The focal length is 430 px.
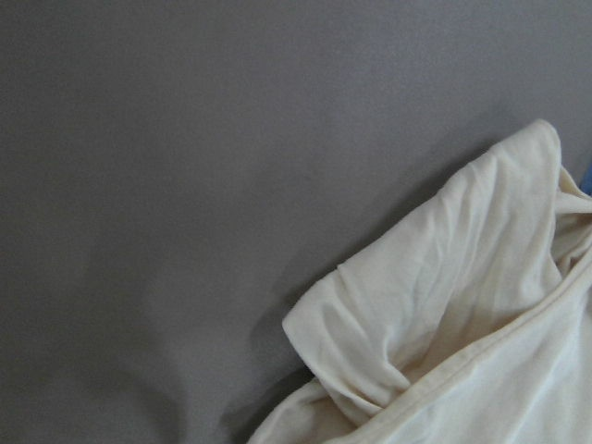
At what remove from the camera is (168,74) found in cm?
14.0

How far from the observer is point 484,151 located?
0.185 meters

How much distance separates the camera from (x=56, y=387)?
135 millimetres

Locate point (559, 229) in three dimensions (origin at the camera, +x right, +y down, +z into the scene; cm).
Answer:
(12.0, 0.2, 19.6)

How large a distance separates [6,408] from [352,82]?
158mm

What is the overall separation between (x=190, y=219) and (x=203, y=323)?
36mm

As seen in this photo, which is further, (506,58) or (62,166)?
(506,58)

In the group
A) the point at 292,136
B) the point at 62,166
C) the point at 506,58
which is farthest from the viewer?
the point at 506,58

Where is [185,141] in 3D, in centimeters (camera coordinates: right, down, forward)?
(-3.7, -2.8, 14.3)

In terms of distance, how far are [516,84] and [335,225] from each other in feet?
0.342

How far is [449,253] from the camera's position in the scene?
0.165 metres

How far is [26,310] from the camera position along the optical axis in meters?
0.131

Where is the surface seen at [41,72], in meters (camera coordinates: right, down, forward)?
(-0.076, -0.045, 0.128)

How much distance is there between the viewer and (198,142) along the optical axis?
14.5cm

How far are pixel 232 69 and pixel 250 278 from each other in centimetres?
7.3

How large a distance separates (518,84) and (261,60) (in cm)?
11.6

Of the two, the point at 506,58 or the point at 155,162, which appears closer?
the point at 155,162

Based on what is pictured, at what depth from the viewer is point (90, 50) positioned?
132mm

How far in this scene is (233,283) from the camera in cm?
15.2

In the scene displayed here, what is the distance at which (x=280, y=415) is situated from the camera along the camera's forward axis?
6.01 inches

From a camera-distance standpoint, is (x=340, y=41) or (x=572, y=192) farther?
(x=572, y=192)

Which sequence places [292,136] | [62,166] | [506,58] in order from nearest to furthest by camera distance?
[62,166] → [292,136] → [506,58]

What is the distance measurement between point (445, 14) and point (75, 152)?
0.147 metres
